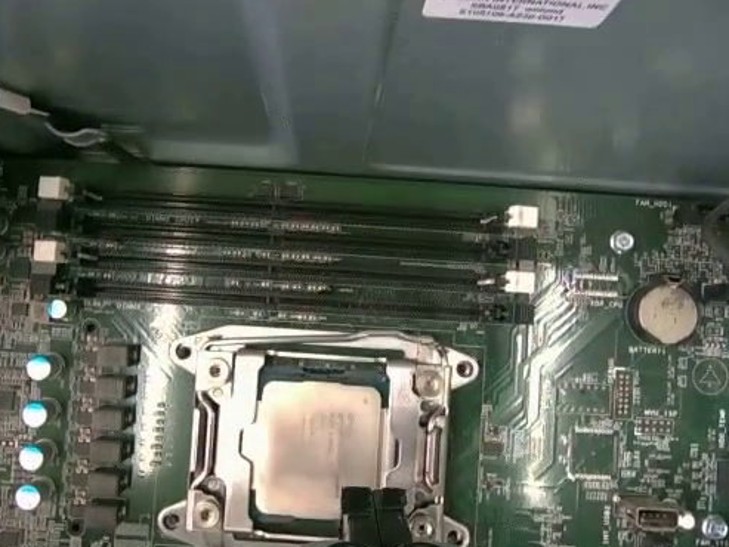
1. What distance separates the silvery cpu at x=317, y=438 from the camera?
The silvery cpu at x=317, y=438 appears at a camera distance of 185 mm.
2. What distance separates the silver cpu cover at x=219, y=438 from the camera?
The silver cpu cover at x=219, y=438 appears at a camera distance of 186 mm.
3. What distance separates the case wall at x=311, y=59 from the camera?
The case wall at x=311, y=59 appears at a camera distance of 121 mm.
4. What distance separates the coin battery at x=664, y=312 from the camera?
The coin battery at x=664, y=312 appears at a camera distance of 198 mm.
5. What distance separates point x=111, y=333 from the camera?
Point x=111, y=333 appears at a camera distance of 191 mm.
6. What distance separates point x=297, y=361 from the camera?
Point x=297, y=361 appears at a camera distance of 191 mm.
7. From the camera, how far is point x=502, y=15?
Seen from the camera, point x=502, y=15 lies at a depth of 100 mm.
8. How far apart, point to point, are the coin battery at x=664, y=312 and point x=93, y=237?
The vector from the coin battery at x=664, y=312 to point x=93, y=237 has a length of 191 mm.
